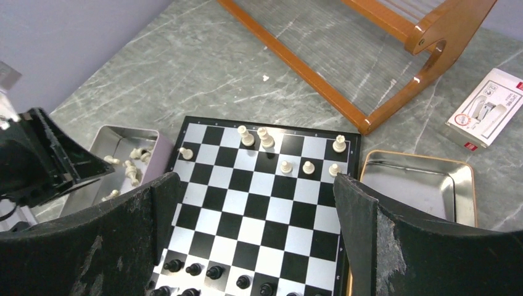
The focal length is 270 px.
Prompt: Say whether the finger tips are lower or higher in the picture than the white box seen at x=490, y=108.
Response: lower

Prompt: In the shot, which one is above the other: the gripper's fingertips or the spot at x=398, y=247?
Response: the gripper's fingertips

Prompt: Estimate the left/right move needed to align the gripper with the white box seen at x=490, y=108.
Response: right by 11.4 in

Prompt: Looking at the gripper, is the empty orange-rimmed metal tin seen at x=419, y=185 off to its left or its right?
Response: right

